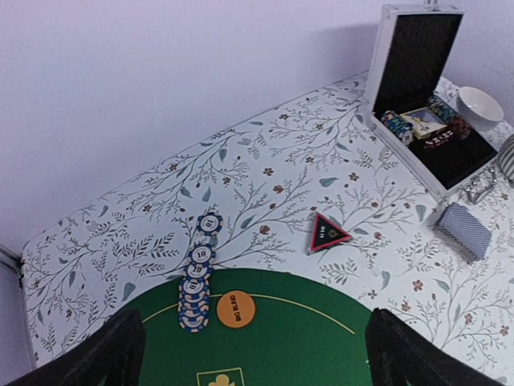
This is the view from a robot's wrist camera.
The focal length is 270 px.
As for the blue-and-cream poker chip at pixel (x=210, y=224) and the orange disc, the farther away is the blue-and-cream poker chip.
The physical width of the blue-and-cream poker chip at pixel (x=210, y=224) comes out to 0.038 metres.
